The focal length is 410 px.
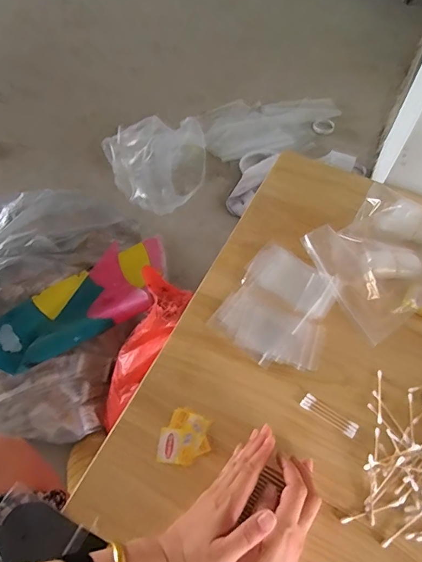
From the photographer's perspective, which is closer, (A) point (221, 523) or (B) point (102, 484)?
(A) point (221, 523)

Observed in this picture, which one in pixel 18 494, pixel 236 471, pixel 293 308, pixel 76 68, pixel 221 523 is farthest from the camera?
pixel 76 68

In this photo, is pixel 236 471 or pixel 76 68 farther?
pixel 76 68

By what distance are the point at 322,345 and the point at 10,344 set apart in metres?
0.709

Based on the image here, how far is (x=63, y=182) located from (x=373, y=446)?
1.371 metres

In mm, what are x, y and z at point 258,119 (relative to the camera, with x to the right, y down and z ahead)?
(195, -663, 1674)

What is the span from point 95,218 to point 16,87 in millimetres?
1051

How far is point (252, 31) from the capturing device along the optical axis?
6.645 ft

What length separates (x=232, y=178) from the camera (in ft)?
4.801

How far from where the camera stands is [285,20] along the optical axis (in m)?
2.104

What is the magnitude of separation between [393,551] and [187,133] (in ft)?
3.957

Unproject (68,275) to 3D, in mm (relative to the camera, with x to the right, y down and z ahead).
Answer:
(-343, -14, 999)

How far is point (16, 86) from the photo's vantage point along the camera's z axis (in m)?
1.744

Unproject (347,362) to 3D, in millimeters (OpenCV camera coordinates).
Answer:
(186, 111, 559)

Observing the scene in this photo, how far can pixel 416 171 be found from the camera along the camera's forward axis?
0.696 meters

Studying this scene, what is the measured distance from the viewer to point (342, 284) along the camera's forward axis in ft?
1.952

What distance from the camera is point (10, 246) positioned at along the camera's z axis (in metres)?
0.964

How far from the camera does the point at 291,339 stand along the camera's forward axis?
1.870 feet

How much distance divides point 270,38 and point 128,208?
1.343m

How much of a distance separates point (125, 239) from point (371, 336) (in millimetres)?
736

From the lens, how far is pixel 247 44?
200.1 cm

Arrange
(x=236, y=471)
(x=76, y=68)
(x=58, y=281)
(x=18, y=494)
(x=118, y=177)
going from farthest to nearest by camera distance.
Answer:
(x=76, y=68), (x=118, y=177), (x=58, y=281), (x=18, y=494), (x=236, y=471)

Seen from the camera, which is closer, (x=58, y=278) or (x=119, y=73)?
(x=58, y=278)
